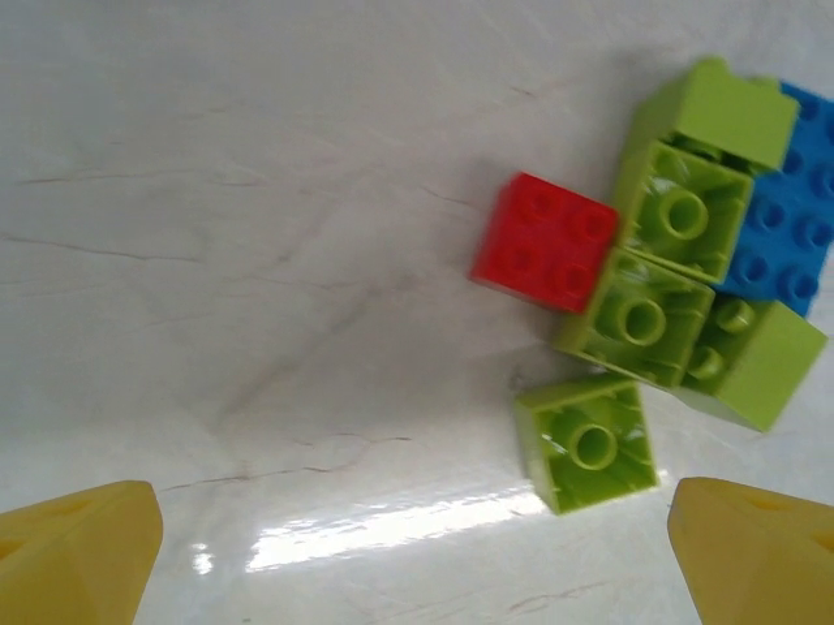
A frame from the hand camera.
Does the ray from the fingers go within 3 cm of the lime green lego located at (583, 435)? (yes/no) no
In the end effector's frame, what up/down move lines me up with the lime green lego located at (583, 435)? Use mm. down by 23 mm
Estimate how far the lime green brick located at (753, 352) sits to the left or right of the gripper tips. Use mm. right by 92 mm
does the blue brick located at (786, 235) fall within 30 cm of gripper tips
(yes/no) yes
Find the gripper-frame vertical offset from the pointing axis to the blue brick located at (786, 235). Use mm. up by 28 mm
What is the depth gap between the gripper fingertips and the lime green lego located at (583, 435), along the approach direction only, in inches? 1.9 in
